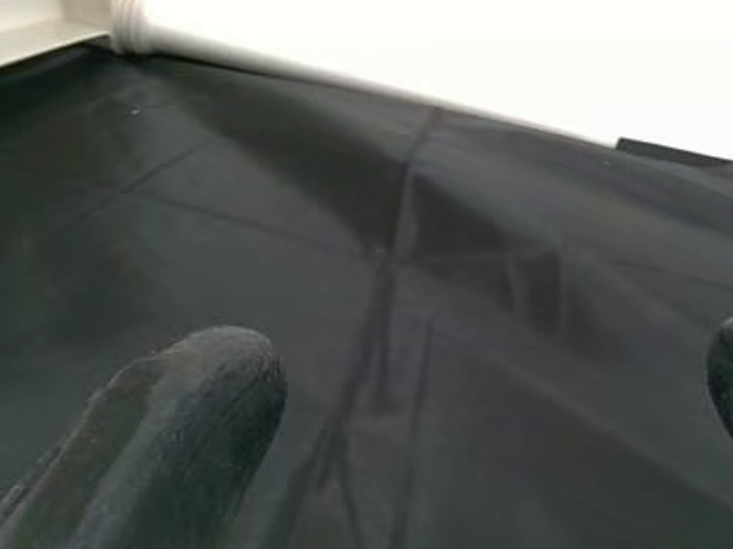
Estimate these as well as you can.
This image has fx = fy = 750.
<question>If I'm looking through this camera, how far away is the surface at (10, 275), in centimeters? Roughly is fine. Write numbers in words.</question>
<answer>twenty-five centimetres</answer>
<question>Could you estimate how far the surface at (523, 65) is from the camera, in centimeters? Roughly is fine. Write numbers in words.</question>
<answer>fifty-eight centimetres</answer>
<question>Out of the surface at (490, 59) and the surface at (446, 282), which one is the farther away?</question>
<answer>the surface at (490, 59)</answer>
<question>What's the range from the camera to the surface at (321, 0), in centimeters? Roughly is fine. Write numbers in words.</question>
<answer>fifty-nine centimetres</answer>
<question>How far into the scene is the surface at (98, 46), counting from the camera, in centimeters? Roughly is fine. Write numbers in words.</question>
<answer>fifty-five centimetres</answer>
